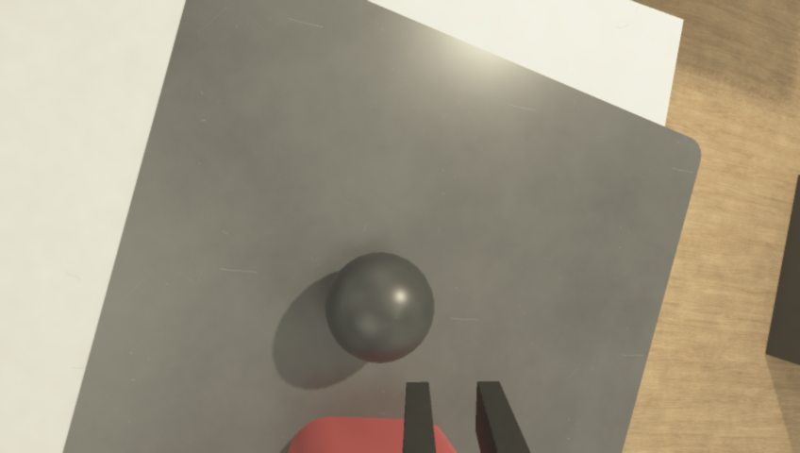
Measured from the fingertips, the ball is 8.7 cm away.
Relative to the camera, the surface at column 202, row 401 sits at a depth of 27.9 cm.
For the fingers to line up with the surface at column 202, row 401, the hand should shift 14.4 cm to the left.
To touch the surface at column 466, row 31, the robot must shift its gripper 2.7 cm to the right, 15.8 cm up and 19.7 cm forward.
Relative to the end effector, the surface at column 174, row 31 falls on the left.
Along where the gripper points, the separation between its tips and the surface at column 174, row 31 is 14.1 cm.
